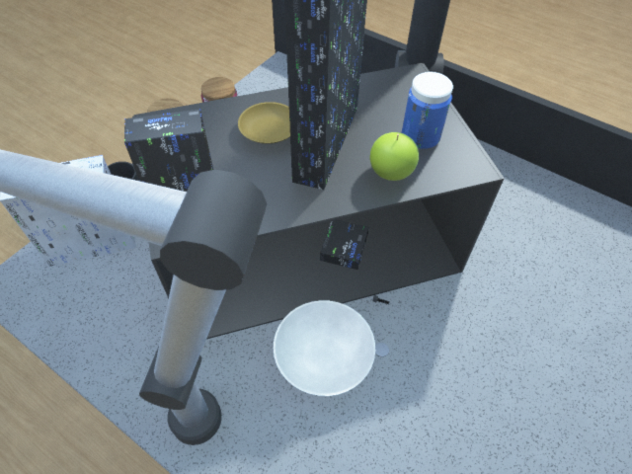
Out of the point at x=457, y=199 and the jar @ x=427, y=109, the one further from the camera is the point at x=457, y=199.
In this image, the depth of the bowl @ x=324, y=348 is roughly 88.1 cm.
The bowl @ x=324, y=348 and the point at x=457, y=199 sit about 35.5 cm from each other.
